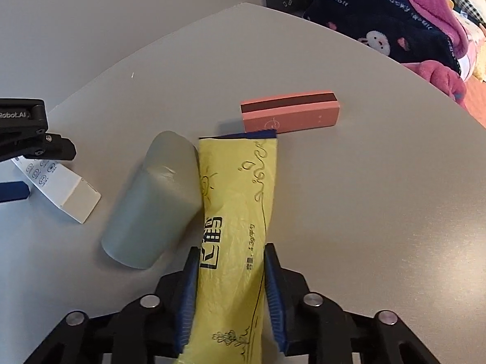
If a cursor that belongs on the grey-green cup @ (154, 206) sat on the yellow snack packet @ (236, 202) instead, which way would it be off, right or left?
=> right
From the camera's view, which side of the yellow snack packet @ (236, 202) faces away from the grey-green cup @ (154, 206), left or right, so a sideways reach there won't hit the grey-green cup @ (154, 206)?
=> right
